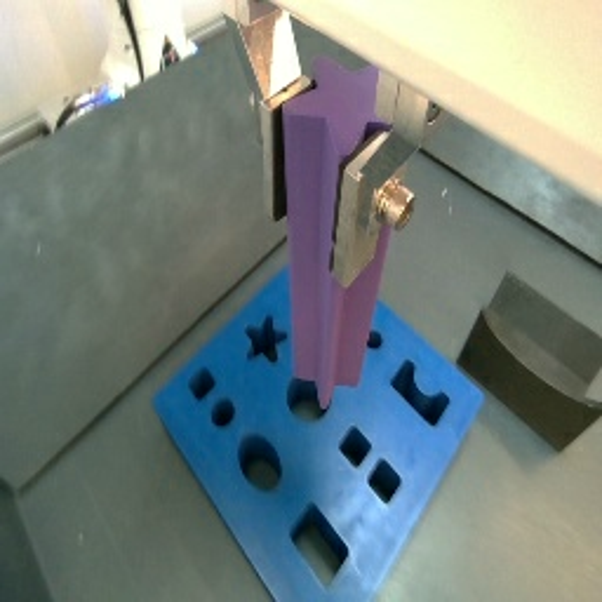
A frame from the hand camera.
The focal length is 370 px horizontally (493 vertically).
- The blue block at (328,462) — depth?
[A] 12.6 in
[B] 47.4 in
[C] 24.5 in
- [A]
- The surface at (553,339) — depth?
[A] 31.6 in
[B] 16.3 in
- [B]
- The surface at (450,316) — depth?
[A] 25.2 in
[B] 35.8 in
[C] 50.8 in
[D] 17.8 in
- [D]
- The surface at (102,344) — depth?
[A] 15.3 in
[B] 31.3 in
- [A]
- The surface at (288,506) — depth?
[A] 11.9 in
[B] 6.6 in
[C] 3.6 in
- [A]
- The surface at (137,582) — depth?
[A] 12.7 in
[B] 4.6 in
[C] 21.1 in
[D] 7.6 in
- [A]
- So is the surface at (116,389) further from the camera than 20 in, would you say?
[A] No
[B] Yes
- [A]
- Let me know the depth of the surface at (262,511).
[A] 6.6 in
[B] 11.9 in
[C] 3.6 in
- [B]
